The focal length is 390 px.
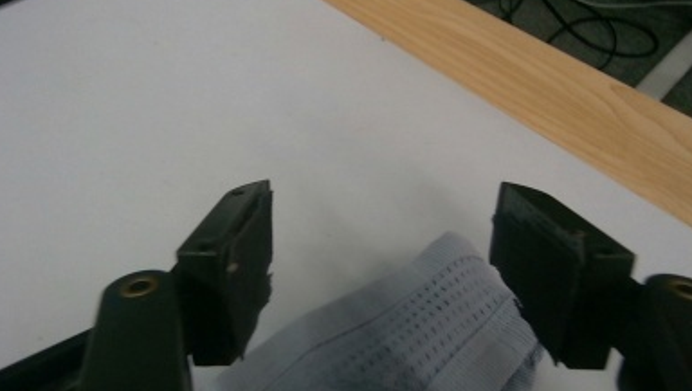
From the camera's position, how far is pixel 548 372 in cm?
13.4

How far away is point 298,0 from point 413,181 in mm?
156

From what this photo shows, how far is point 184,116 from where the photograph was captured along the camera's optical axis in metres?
0.206

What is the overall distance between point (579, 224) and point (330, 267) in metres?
0.106

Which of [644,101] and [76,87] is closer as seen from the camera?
[76,87]

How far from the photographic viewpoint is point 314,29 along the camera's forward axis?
0.243m

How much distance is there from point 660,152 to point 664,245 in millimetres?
80

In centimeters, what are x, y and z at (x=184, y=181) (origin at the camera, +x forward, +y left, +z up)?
(18.6, 7.7, 0.7)

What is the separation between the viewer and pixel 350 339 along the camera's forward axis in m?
0.133

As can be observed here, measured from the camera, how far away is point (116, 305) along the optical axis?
0.201 feet

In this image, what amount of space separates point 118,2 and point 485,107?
0.809 ft

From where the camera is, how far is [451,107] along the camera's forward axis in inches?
8.29

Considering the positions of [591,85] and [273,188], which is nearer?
[273,188]

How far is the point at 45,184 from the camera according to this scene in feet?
0.603

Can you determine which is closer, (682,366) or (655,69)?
(682,366)

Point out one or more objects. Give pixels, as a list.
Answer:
- garment (413,332)

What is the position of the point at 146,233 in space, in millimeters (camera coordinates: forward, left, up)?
(172, 88, -17)

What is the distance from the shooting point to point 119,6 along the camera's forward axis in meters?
0.256
